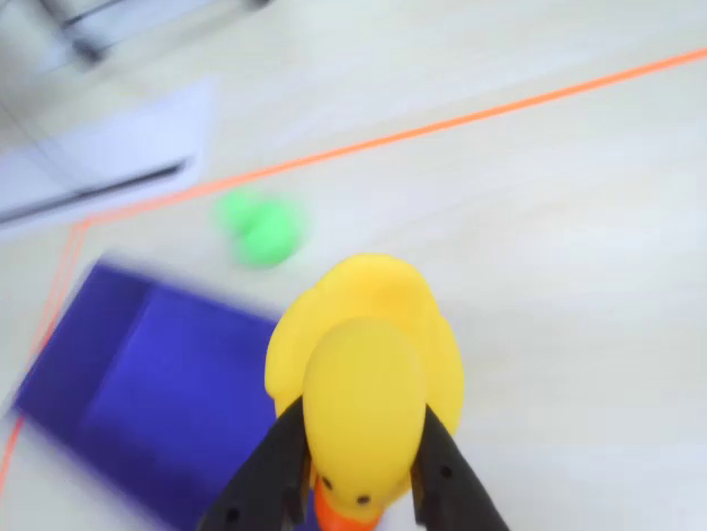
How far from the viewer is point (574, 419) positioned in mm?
191

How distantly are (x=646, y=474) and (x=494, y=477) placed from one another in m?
0.062

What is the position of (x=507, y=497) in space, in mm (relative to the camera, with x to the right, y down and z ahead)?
(70, 107, 180)

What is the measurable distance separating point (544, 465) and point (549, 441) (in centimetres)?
1.1

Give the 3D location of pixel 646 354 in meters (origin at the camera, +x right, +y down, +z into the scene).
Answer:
(0.141, 0.043, 0.199)

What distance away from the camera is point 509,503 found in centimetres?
17.9

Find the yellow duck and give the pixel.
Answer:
(365, 382)

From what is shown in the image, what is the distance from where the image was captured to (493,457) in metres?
0.191

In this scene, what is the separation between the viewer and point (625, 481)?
0.172 metres

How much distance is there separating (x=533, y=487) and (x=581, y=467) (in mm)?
23

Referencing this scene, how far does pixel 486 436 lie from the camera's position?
197mm

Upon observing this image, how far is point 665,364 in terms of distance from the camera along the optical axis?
0.193 metres

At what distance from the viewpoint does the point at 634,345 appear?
20.3cm

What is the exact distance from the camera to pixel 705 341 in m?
0.194
